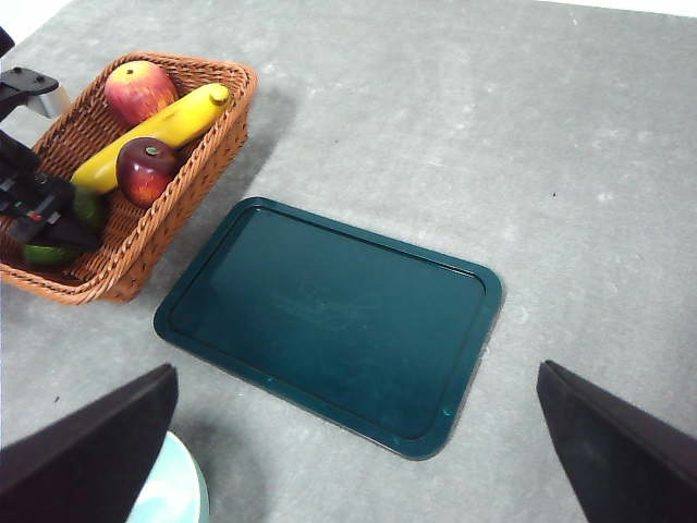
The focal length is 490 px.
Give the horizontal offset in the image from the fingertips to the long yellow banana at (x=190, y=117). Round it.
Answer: 16 centimetres to the left.
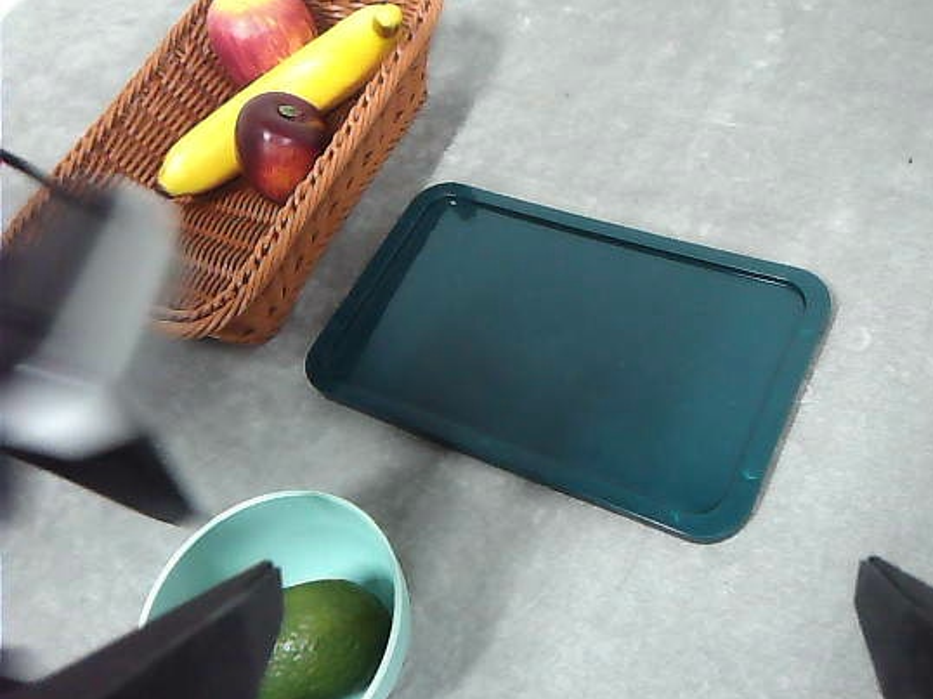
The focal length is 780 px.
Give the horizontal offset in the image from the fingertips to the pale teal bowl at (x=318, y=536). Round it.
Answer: 12 centimetres to the left.
